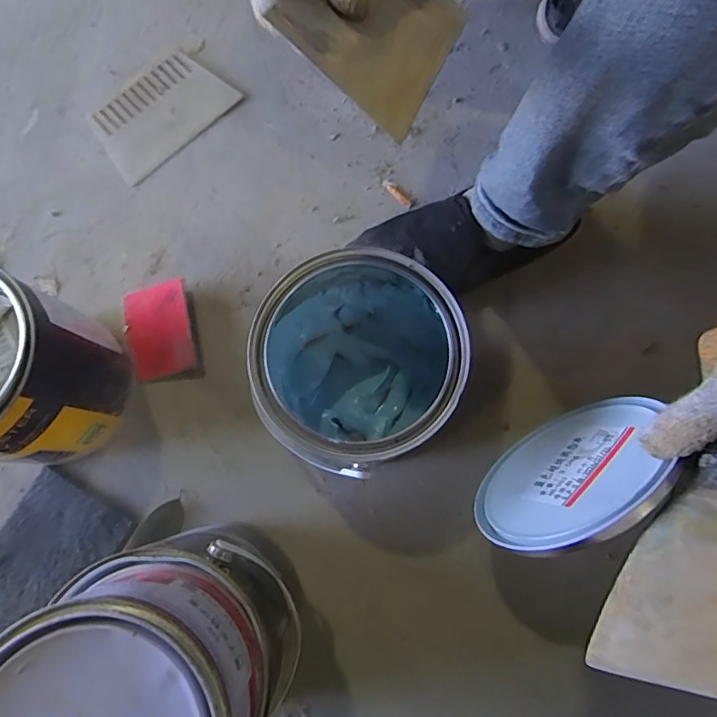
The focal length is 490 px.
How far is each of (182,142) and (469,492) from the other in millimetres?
496

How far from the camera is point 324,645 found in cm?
44.6

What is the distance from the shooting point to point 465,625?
1.446 ft

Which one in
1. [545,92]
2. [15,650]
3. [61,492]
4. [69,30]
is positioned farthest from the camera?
[69,30]

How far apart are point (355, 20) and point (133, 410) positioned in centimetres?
41.6

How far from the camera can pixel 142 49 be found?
1.935 feet

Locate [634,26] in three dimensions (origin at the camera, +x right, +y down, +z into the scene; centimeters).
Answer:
(11.9, -14.3, 20.8)

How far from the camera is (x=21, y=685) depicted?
0.229m

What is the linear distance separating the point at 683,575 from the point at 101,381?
0.456 meters

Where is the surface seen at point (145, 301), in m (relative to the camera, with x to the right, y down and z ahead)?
(-0.225, -0.060, 0.513)

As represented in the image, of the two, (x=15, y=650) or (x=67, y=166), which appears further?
(x=67, y=166)

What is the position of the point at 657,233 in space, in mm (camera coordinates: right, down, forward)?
(316, -132, 513)

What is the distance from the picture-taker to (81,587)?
12.32 inches

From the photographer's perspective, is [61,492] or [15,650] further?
[61,492]

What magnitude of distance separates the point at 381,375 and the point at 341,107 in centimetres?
32.6

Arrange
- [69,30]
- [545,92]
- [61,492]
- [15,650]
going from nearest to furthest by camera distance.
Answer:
[15,650], [545,92], [61,492], [69,30]

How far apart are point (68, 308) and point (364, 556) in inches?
15.77

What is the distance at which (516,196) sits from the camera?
0.356 m

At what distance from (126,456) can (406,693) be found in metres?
0.344

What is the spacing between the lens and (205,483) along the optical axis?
473mm

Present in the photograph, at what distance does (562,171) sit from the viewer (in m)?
0.326

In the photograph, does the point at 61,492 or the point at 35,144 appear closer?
the point at 61,492

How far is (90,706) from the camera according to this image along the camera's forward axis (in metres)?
0.231
